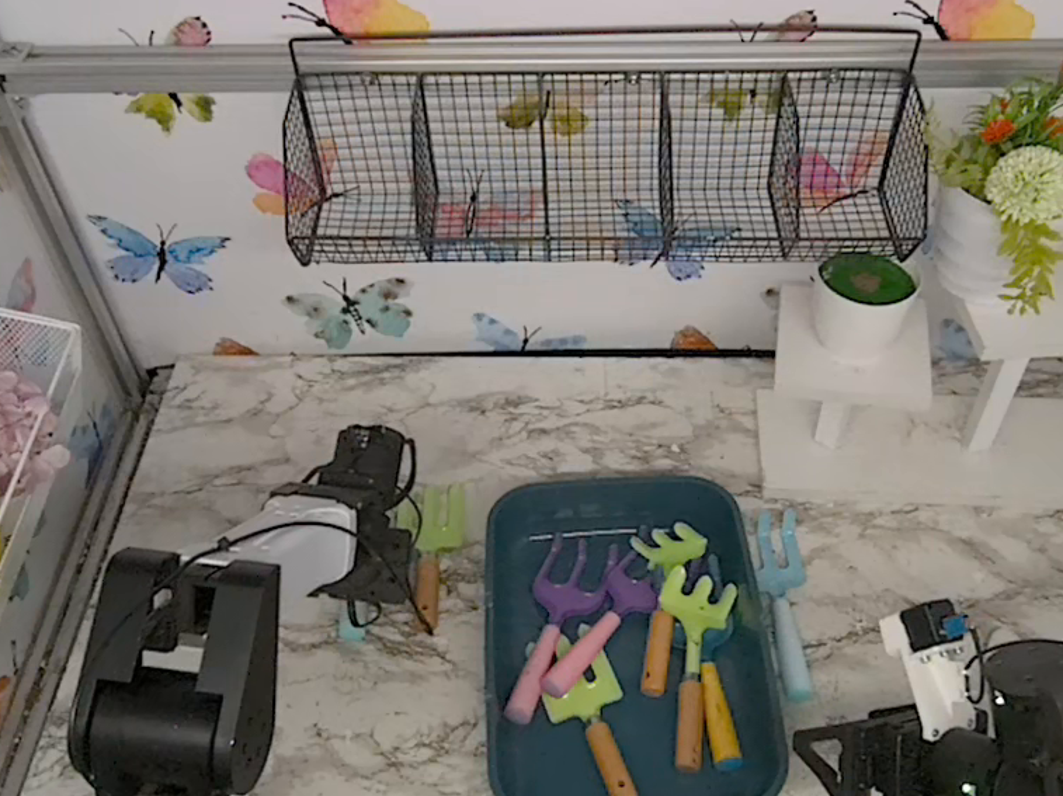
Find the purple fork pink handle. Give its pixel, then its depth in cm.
(559, 601), 103.4 cm
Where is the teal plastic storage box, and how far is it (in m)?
(549, 778), 0.916 m
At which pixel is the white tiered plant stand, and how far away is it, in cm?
(994, 409), 109.3 cm
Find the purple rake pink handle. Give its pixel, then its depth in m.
(628, 590), 1.039 m
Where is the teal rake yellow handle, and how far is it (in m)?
(723, 741), 0.928 m
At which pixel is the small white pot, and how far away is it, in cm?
(864, 299), 97.4 cm
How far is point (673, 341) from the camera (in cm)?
127.9
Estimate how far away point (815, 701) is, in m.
0.974
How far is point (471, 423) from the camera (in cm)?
119.6
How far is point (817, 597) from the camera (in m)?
1.047
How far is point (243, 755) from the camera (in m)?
0.572
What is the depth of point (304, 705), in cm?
97.5
